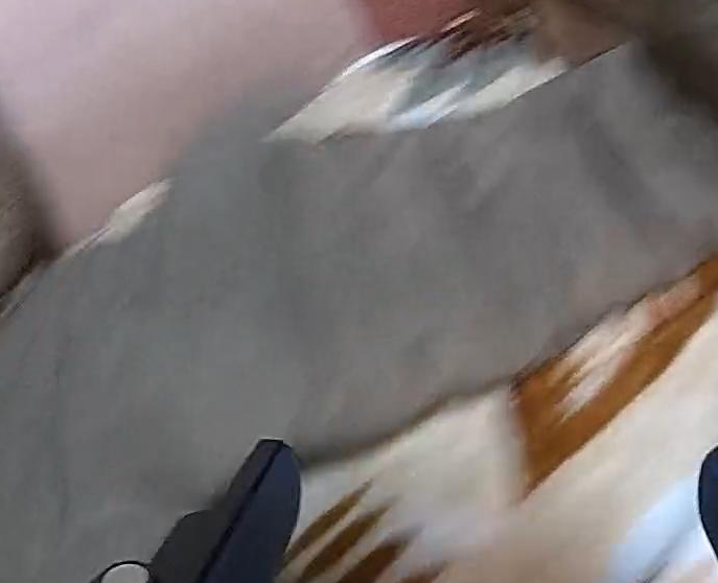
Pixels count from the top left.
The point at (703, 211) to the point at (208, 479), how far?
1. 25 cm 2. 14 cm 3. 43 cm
1
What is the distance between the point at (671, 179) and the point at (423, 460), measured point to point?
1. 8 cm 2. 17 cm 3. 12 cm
2
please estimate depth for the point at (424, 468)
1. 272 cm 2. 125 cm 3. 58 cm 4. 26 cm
4
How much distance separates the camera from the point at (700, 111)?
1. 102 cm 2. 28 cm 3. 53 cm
2
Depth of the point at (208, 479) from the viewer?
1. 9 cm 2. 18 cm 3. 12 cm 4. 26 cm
4
